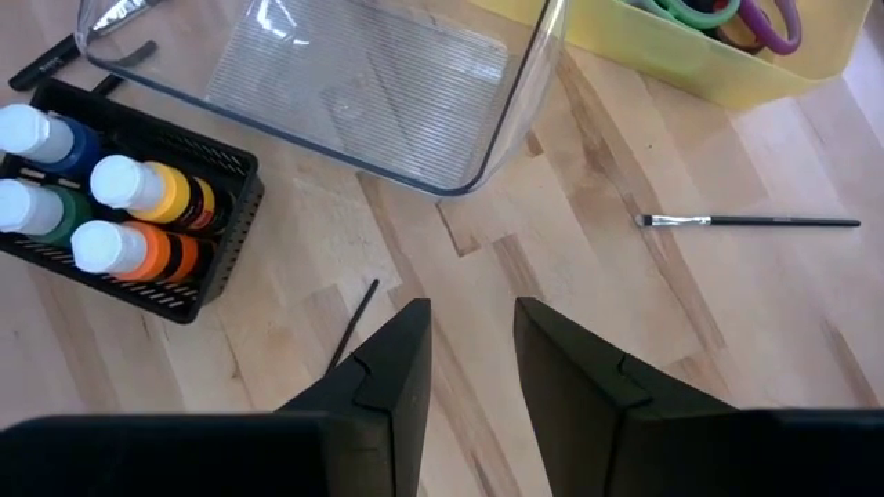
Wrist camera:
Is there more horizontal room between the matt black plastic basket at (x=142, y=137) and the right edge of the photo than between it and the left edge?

Yes.

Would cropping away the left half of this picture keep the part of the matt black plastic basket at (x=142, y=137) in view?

No.

